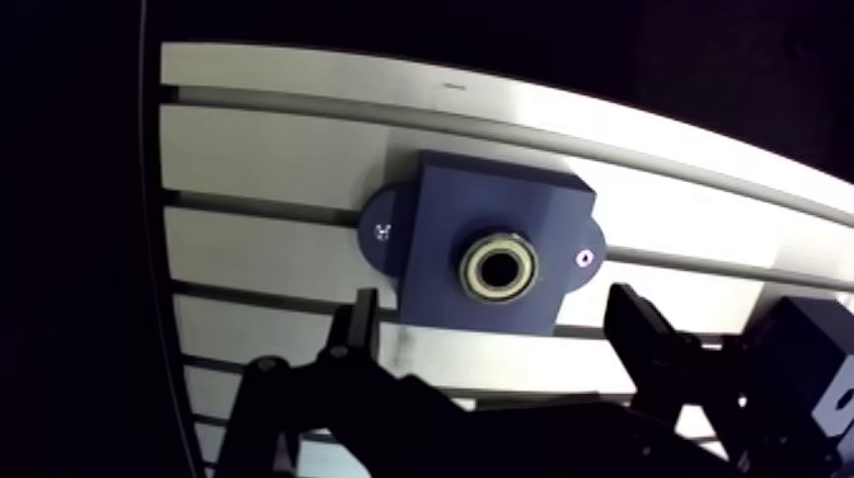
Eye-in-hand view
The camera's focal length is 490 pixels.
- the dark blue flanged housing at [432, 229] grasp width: 3 inches
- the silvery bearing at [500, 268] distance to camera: 8 inches
